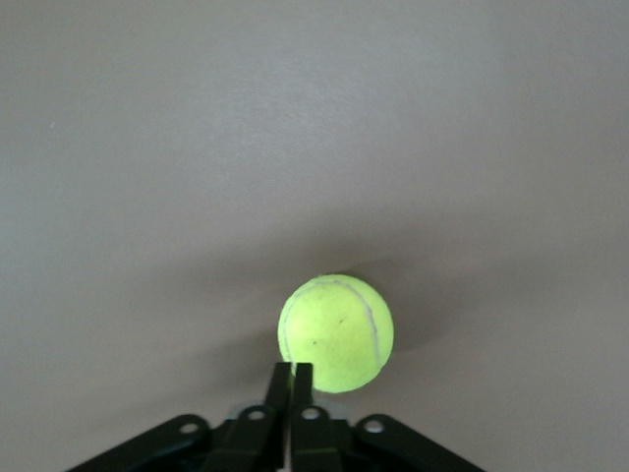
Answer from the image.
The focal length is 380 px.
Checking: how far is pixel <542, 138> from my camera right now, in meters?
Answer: 0.238
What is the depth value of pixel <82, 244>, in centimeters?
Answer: 24.7
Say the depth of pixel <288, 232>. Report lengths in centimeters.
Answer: 24.6
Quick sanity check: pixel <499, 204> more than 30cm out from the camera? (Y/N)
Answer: N
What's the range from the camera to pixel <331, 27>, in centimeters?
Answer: 22.8
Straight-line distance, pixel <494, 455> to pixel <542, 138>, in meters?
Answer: 0.222
